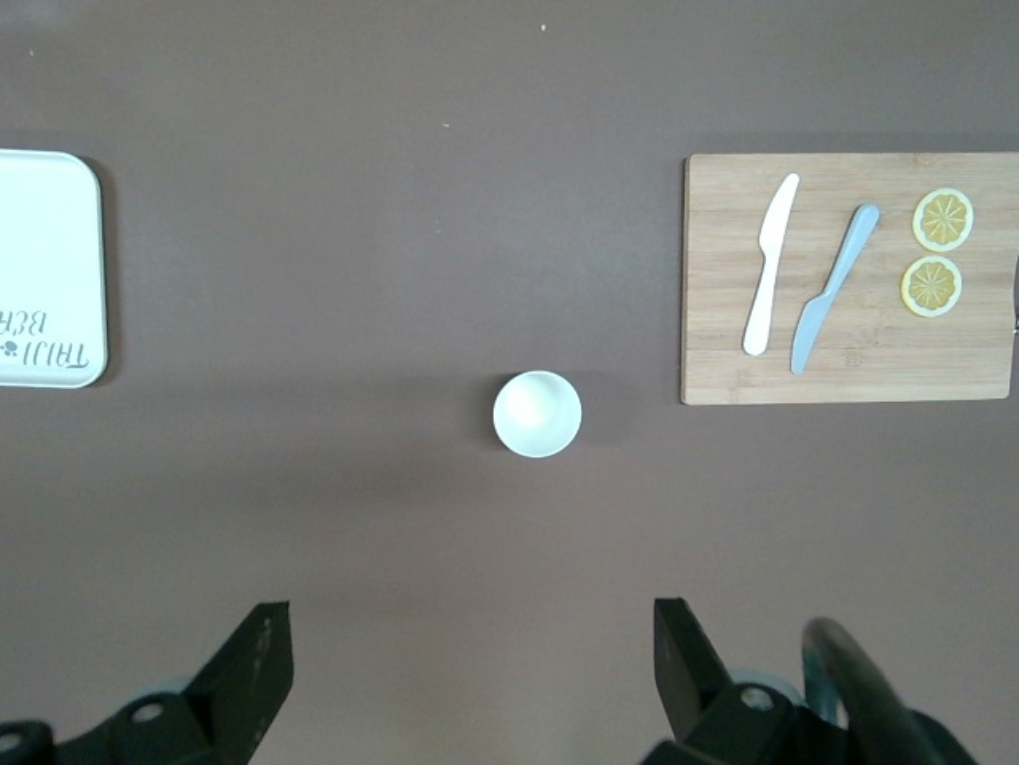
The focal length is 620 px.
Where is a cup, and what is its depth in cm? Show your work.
Pixel: (535, 413)
Edge pixels: (494, 413), (580, 413)
Apparent size = 580 - 494 = 86 px
Physical size: about 8.4 cm
Depth = focal length * physical size / apparent size = 620 * 8.4 / 86 = 60.6 cm
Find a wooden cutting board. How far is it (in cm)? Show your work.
Pixel: (879, 351)
Edge pixels: (850, 155), (850, 400)
Apparent size = 400 - 155 = 245 px
Physical size: about 23.8 cm
Depth = focal length * physical size / apparent size = 620 * 23.8 / 245 = 60.2 cm
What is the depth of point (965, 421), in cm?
63.2
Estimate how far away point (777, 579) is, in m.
0.65
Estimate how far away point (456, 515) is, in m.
0.63
